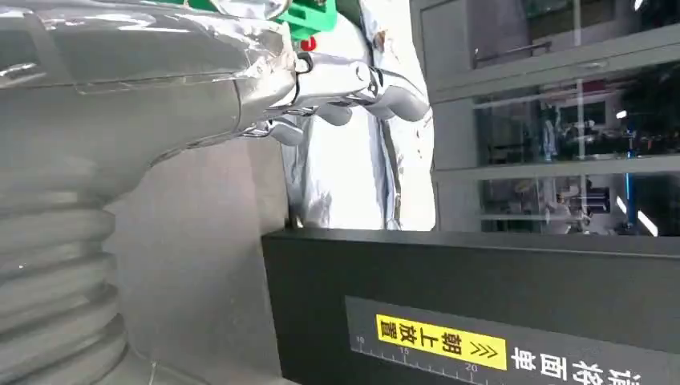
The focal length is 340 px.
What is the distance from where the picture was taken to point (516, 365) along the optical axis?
0.206 metres

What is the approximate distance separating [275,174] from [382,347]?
0.186 meters

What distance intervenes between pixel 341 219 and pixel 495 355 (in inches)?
7.64

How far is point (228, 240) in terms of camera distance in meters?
0.290

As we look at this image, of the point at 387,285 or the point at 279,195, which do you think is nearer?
the point at 387,285

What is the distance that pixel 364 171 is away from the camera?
410 mm

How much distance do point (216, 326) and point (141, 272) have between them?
0.258ft

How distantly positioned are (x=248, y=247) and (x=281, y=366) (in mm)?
124

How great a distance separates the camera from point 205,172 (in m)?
0.274

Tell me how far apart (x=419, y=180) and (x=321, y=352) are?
0.276 metres

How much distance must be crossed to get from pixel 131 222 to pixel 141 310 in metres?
0.060

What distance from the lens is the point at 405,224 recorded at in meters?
0.443

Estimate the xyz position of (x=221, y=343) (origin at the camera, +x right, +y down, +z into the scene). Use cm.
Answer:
(-10.2, 12.2, 28.0)

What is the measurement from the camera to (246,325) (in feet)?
0.987

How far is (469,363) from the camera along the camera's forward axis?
0.224 meters

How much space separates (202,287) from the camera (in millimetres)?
268

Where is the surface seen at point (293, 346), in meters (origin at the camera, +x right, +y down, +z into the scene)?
(-0.049, 0.141, 0.316)

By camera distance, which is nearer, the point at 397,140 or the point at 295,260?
the point at 295,260

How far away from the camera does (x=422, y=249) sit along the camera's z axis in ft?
0.757

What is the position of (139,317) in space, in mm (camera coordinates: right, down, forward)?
(-139, 83, 228)

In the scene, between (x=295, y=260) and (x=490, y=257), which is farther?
(x=295, y=260)

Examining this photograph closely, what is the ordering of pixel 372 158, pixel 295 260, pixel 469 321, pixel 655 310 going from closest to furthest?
pixel 655 310 < pixel 469 321 < pixel 295 260 < pixel 372 158

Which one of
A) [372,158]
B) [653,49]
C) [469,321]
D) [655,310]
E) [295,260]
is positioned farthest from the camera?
[653,49]
